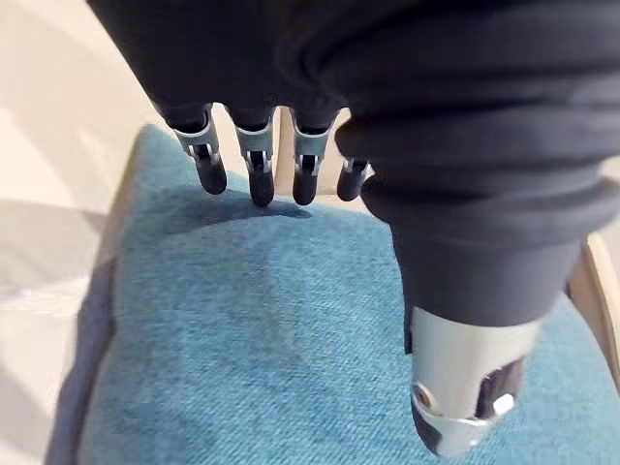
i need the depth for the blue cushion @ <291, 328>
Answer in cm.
14
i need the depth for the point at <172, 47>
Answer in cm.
7
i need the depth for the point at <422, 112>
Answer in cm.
5
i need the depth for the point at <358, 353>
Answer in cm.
14
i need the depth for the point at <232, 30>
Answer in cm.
7
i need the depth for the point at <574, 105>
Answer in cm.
5
